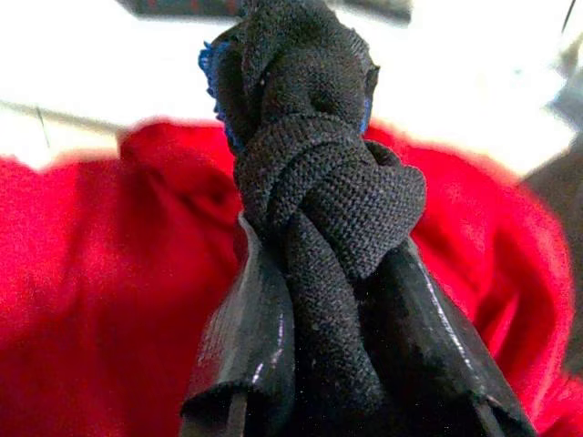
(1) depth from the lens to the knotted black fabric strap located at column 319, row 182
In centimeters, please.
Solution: 7.2 centimeters
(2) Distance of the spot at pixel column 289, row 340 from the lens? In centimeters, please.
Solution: 5.7 centimeters
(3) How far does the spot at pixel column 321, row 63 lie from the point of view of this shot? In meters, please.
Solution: 0.087 meters
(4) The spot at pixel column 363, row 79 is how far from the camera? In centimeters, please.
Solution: 9.7 centimeters
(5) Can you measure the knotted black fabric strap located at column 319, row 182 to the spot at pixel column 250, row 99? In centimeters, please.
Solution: 3.3 centimeters
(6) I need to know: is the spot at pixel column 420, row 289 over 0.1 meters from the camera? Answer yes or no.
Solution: no
